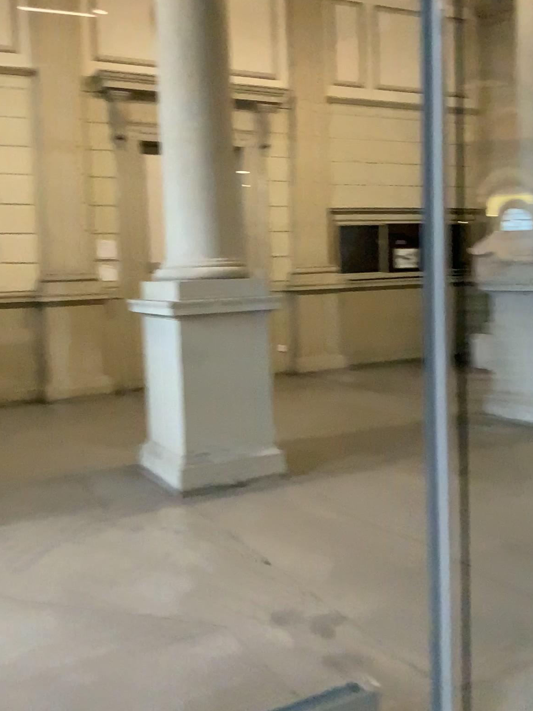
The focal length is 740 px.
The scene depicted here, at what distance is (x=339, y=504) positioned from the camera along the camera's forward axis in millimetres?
4687

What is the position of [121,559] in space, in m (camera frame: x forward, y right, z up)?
(3.93, -0.77, -1.08)

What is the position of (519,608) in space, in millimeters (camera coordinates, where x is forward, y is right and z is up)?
(3280, 1096, -1096)

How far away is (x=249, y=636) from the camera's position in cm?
310

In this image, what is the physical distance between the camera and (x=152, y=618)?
10.7ft

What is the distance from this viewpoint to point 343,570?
372cm

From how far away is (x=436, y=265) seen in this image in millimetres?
2038

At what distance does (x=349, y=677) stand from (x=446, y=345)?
4.57 ft

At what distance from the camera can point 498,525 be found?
4253mm

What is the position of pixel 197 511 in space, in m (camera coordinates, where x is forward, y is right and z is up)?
(4.66, -0.43, -0.98)

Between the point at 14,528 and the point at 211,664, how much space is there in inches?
77.7

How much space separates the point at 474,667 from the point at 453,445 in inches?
43.9

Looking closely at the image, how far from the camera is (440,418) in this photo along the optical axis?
219cm

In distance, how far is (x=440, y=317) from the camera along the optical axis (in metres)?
2.10

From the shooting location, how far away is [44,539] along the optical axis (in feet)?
13.8
